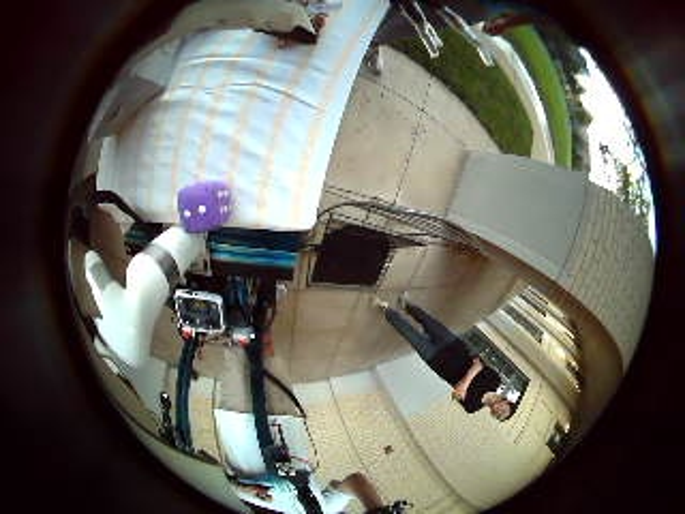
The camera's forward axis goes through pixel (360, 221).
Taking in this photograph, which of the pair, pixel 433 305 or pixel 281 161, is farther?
pixel 433 305

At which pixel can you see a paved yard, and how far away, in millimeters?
(429, 150), 1161 millimeters

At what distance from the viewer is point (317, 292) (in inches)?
50.92

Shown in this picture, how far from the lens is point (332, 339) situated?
5.403ft

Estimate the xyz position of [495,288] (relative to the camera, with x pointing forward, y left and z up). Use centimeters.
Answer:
(335.8, -369.9, -135.5)

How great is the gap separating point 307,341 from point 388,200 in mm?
1644

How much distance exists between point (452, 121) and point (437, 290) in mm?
2006

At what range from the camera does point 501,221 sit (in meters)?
1.010

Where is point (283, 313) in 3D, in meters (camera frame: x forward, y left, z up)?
(1.257, 0.648, -0.666)

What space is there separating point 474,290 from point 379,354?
7.029 feet

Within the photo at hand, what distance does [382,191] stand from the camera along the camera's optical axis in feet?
3.793

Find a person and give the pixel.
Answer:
(461,354)

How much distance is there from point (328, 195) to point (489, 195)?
1.318 m

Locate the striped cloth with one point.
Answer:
(257, 108)

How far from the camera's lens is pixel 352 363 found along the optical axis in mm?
2101

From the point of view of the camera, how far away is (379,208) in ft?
1.035

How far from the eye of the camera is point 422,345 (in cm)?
119.5

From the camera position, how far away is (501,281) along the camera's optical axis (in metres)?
3.444

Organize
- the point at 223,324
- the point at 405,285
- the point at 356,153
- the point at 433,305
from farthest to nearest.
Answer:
the point at 433,305
the point at 405,285
the point at 356,153
the point at 223,324

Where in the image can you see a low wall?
[536, 213]
